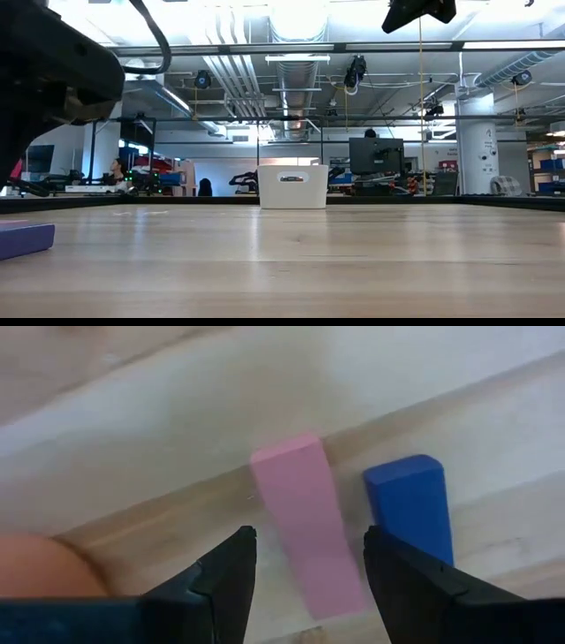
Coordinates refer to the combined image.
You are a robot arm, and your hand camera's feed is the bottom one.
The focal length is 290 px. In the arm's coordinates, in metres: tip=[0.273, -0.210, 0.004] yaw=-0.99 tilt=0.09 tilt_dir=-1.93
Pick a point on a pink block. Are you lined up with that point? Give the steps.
Pink block: pixel (303, 534)
Spot straight below the gripper: (311, 537)
Error right in the picture ≈ -0.003 m
Error up in the picture ≈ 0.002 m
Picture right, in the arm's axes = (cos(yaw), sin(yaw)) = (cos(-0.99), sin(-0.99)) = (0.549, -0.836)
Picture up, in the arm's axes = (-sin(yaw), cos(yaw)) = (0.836, 0.549)
Move = error right × picture right + error up × picture up = -0.003 × (0.549, -0.836) + 0.002 × (0.836, 0.549) = (0.000, 0.004) m
New position = tip + move = (0.273, -0.210) + (0.000, 0.004) = (0.273, -0.206) m
Length of the move = √(0.000² + 0.004²) = 0.004 m
Lined up (within 0.02 m)? 0.004 < 0.02, so yes
